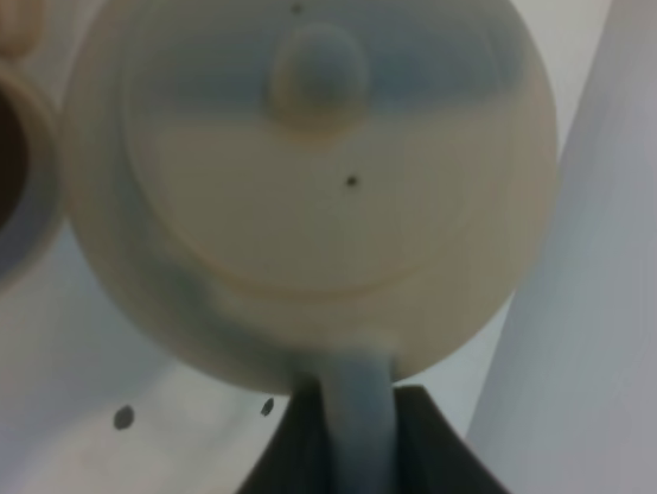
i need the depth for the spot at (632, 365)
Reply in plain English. The camera is 45.9 centimeters from the spot at (632, 365).
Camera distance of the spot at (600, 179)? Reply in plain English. 47.3 centimeters, roughly.
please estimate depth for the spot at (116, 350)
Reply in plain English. 24.7 centimeters, roughly.
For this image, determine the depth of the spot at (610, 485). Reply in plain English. I'd estimate 46.1 centimeters.
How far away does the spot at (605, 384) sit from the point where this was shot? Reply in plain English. Estimated at 46.8 centimeters.
